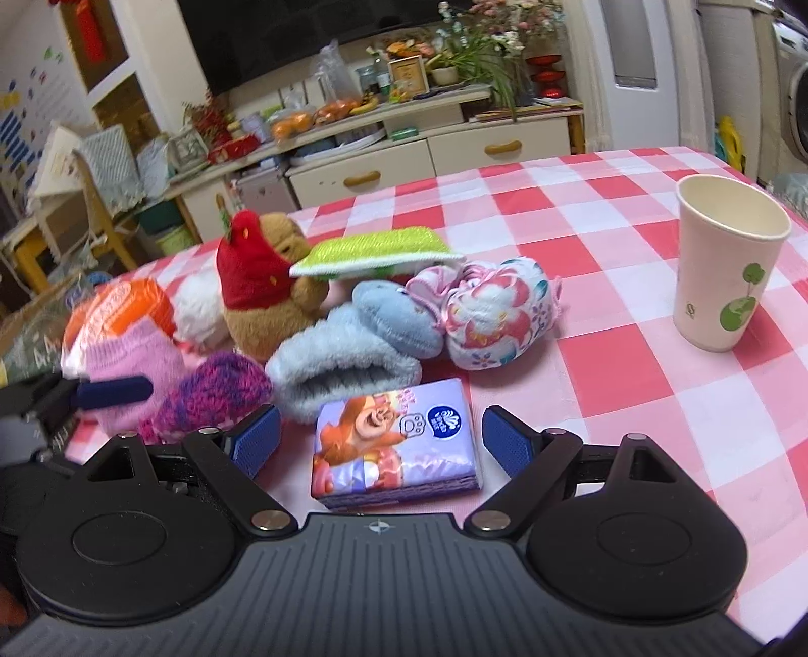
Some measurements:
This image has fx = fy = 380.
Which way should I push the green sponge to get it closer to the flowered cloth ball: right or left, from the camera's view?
right
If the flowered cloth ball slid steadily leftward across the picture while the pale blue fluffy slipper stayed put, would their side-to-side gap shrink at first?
yes
